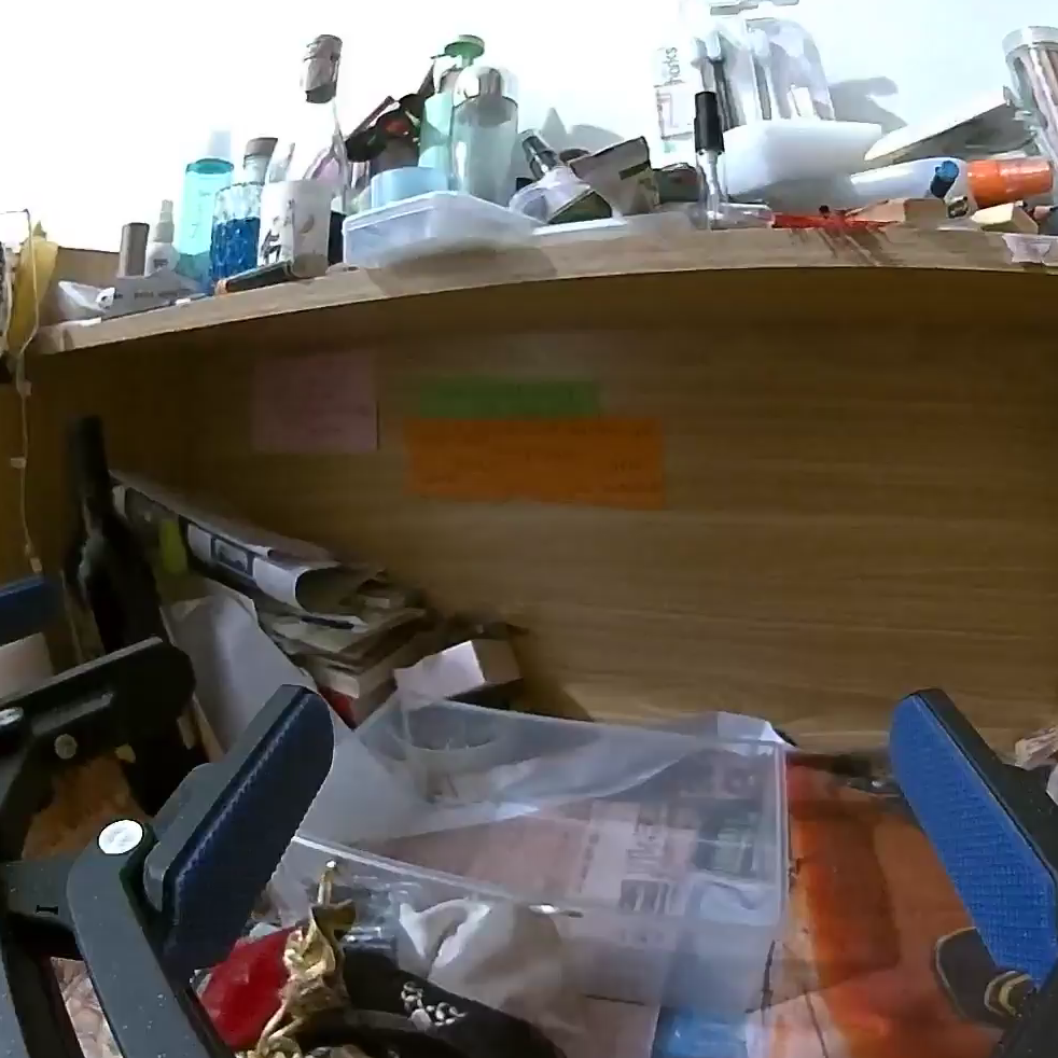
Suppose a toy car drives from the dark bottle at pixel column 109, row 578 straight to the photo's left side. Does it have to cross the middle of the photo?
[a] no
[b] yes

a

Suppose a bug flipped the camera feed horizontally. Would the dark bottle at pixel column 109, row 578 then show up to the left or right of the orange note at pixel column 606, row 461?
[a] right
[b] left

a

